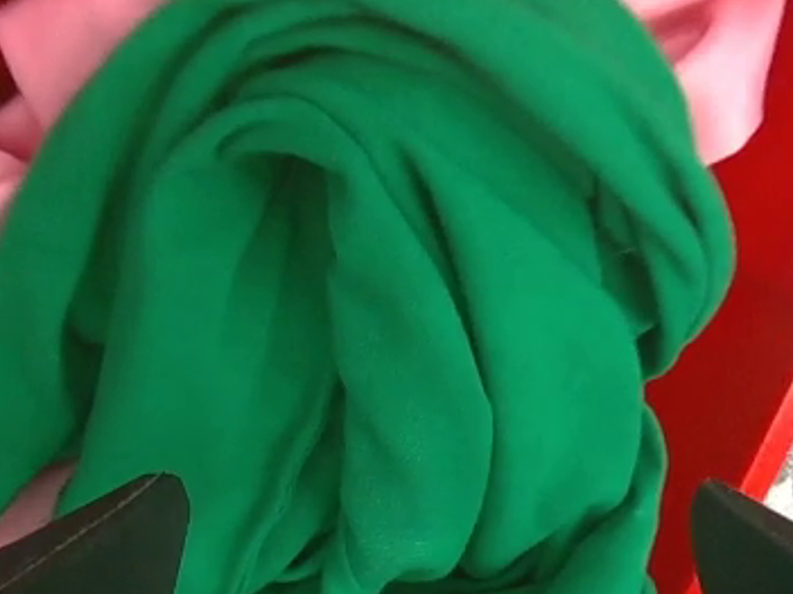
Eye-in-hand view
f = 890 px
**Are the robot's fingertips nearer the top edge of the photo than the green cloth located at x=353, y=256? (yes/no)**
no

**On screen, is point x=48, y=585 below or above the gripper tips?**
below

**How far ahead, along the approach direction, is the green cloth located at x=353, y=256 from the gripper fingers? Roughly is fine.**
about 5 centimetres

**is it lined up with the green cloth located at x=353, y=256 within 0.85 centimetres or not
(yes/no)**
no

